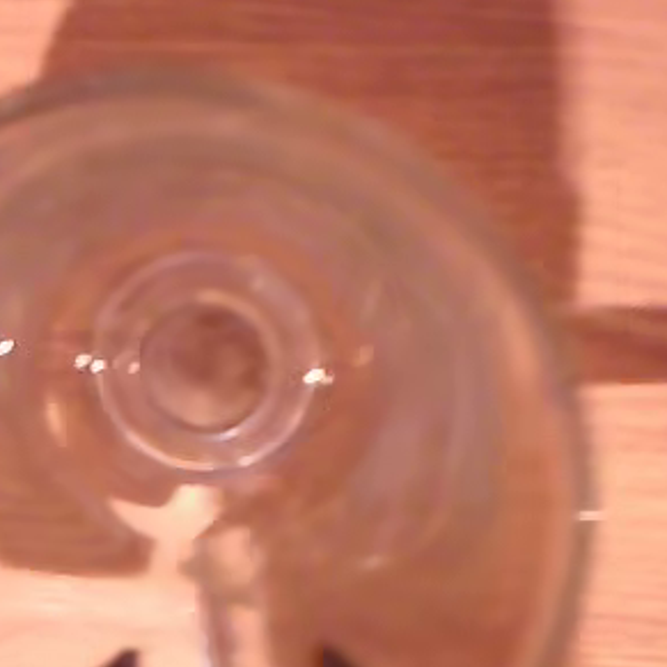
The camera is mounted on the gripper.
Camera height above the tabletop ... 19.3 cm
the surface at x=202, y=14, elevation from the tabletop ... 0.0 cm
